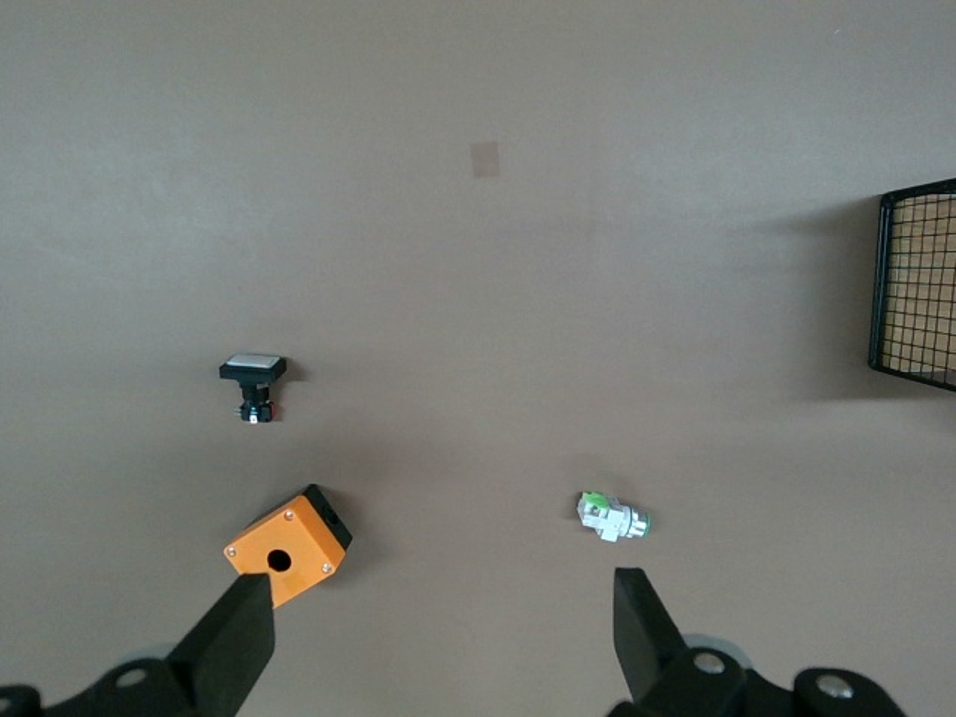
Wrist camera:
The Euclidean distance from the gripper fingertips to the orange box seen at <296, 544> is fifteen inches.
